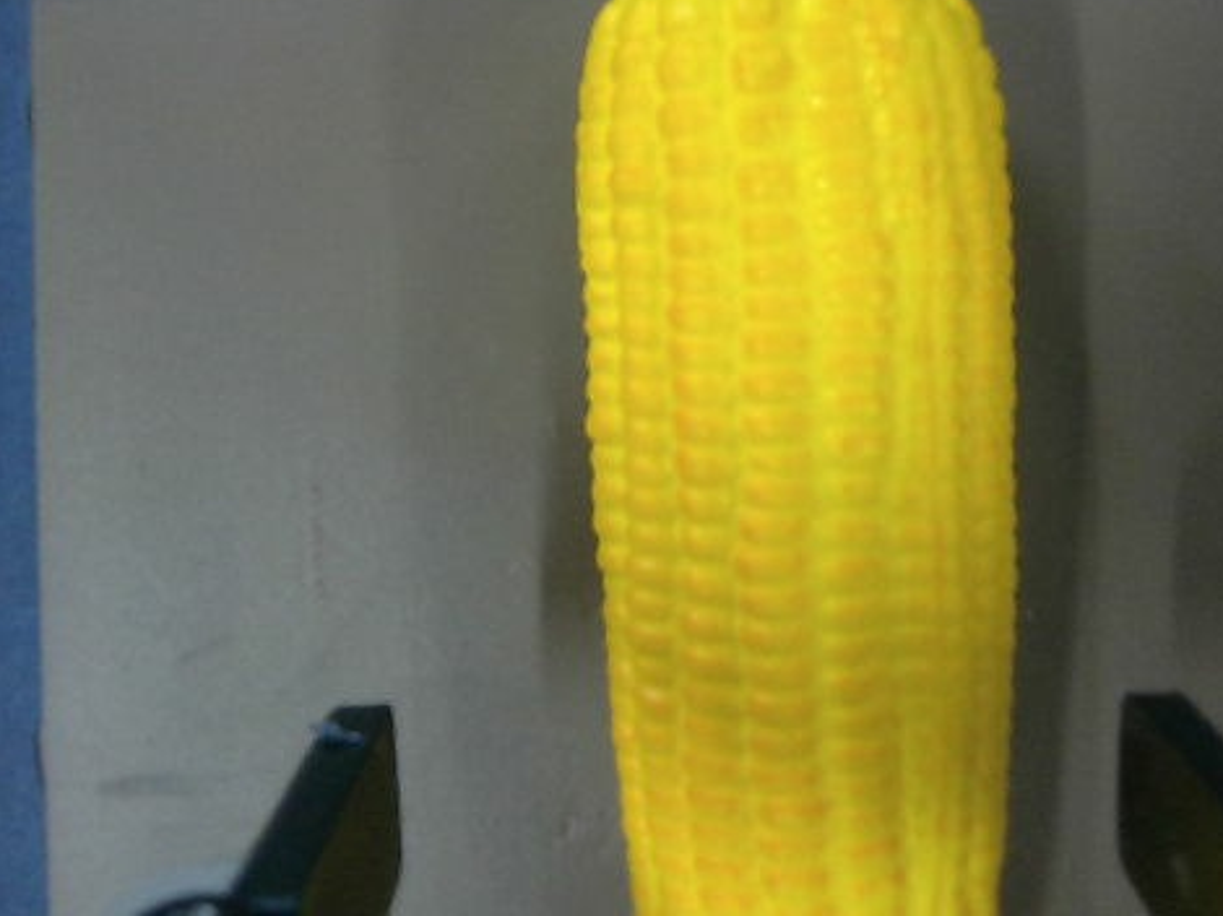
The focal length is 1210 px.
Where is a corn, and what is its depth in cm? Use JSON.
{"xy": [792, 186], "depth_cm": 12.7}
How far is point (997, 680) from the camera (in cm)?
13.8
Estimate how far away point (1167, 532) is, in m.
0.17
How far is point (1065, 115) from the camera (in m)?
0.17
